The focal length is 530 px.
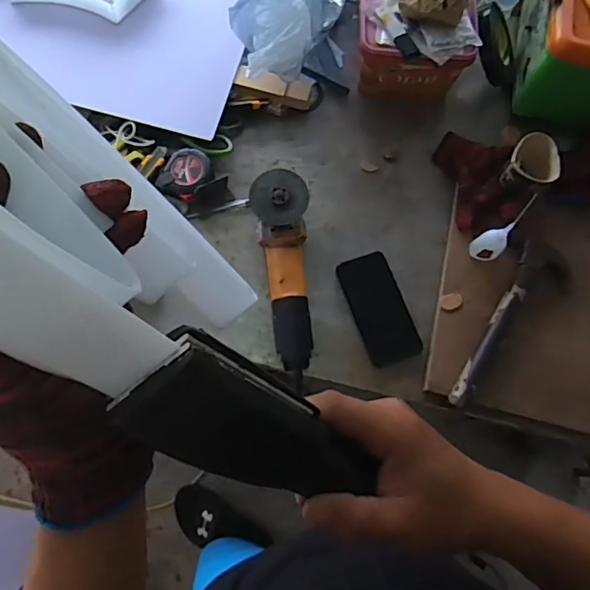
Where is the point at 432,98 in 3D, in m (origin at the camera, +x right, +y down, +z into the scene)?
(0.234, -0.337, 0.884)

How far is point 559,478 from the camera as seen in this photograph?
1.535 metres

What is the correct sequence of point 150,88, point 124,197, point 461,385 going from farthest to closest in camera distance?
point 150,88 → point 461,385 → point 124,197

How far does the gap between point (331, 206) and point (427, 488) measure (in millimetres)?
599

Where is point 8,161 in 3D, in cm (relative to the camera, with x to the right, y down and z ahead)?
(-12.4, -5.8, 22.1)

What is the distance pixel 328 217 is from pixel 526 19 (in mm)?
515

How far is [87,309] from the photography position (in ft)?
0.649

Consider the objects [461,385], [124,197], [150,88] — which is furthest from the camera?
[150,88]

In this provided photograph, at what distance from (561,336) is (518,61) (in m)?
0.486

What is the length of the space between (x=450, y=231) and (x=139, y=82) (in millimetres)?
574

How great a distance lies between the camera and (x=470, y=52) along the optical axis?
81.0 cm

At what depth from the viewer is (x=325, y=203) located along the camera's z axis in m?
0.870

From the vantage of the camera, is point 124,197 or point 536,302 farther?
point 536,302

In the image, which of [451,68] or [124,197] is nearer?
[124,197]

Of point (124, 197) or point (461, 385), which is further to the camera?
point (461, 385)

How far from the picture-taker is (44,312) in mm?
196

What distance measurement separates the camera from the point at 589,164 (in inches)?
34.34

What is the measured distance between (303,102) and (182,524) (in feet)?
3.607

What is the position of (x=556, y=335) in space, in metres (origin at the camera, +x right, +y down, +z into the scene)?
(0.387, 0.057, 0.815)

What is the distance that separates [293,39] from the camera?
2.353 ft

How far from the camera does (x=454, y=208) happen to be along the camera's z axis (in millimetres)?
866

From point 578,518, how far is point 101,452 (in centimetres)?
31.4

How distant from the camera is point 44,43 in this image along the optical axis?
85.6 cm
